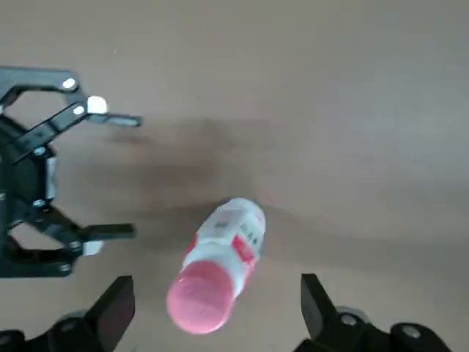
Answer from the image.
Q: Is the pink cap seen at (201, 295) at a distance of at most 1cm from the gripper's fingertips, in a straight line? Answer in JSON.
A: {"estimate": false}
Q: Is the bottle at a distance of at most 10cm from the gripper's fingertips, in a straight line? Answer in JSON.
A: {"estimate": true}
